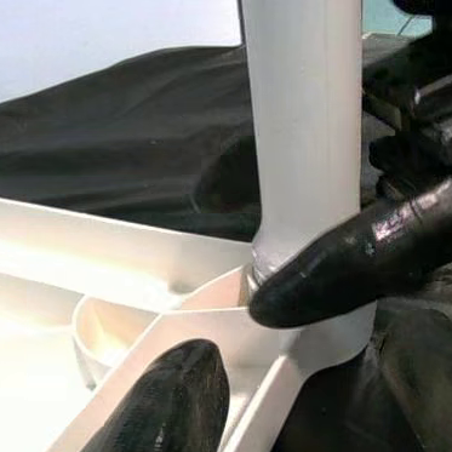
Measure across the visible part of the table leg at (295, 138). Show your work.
Real span ~ 3.4 cm
Edge pixels: (256, 138), (360, 138)
Span in the image = 360 - 256 = 104 px
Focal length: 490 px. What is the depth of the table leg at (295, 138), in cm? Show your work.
Distance = focal length * real span / span in the image = 490 * 3.4 / 104 = 16.0 cm
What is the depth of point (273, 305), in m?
0.154
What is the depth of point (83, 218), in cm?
23.5
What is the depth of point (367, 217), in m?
0.147
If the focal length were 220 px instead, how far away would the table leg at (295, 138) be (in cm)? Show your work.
Distance = focal length * real span / span in the image = 220 * 3.4 / 104 = 7.2 cm
